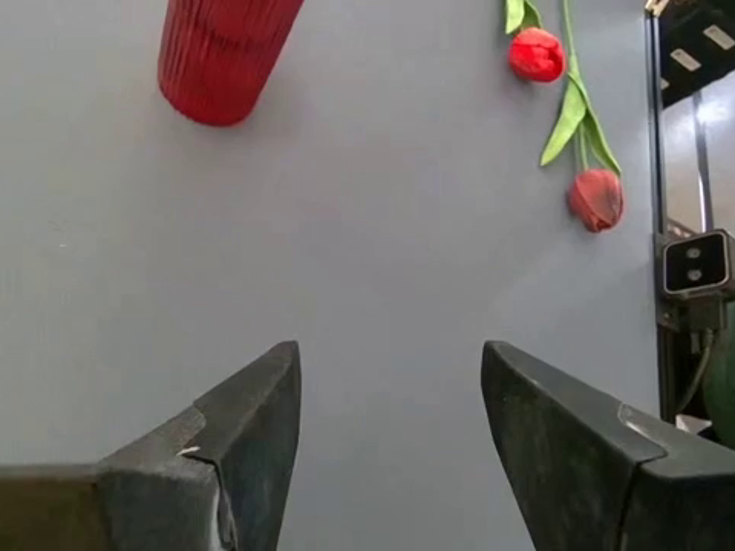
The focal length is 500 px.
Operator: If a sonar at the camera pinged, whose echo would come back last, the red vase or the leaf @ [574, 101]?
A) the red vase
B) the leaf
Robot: B)
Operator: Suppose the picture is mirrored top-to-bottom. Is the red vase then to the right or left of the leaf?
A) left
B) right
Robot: A)
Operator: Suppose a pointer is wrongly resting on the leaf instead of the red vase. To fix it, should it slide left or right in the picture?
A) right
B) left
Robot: B)
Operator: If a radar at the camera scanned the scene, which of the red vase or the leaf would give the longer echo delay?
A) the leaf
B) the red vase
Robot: A)
